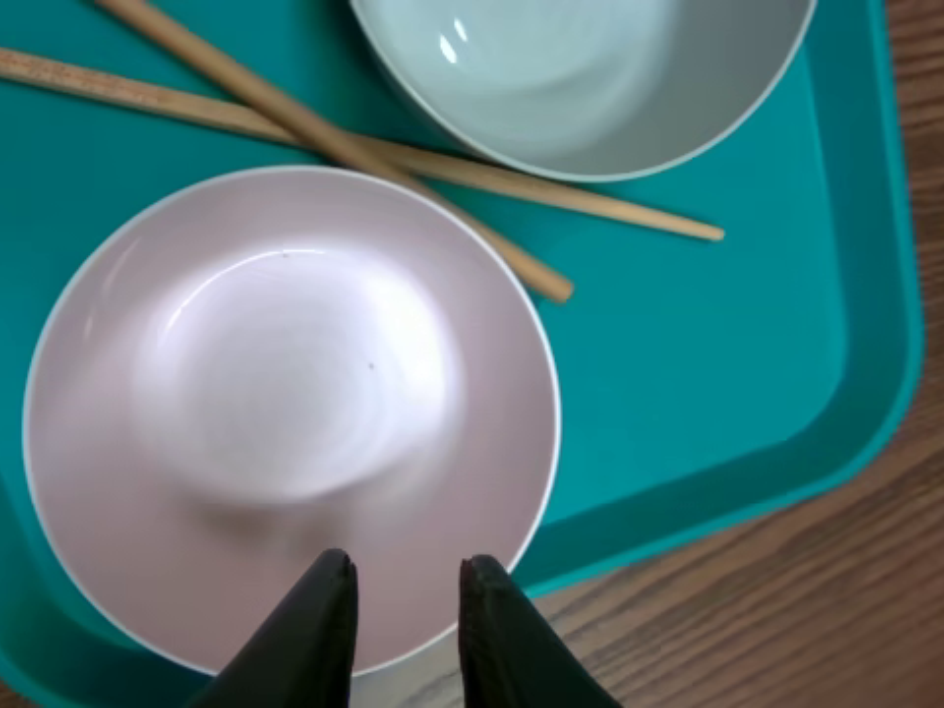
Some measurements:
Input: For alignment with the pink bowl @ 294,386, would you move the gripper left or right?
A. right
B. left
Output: B
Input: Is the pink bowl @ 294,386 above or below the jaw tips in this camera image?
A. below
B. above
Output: B
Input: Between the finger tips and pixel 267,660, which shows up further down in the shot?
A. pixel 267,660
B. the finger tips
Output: A
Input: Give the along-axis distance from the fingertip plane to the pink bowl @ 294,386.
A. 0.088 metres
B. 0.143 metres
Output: A
